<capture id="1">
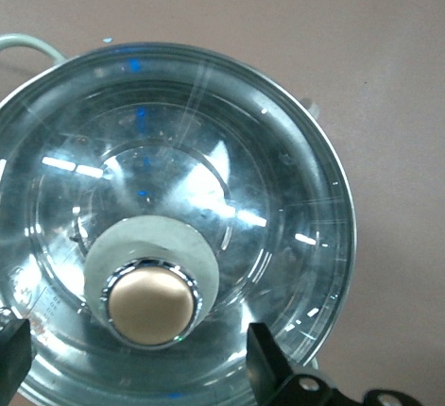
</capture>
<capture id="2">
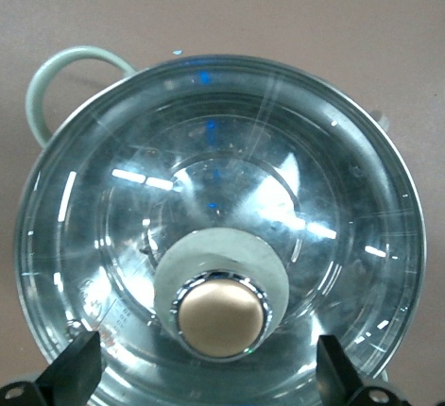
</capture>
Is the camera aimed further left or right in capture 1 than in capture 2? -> Right.
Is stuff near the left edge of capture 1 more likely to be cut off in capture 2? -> No.
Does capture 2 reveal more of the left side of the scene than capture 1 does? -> Yes.
